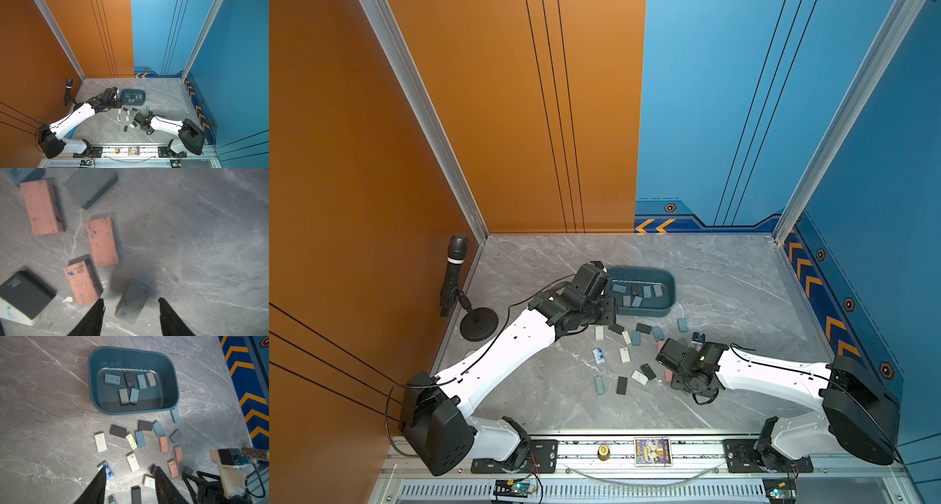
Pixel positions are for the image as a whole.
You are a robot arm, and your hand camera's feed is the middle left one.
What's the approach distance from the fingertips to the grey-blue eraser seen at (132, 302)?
Looks like 8 millimetres.
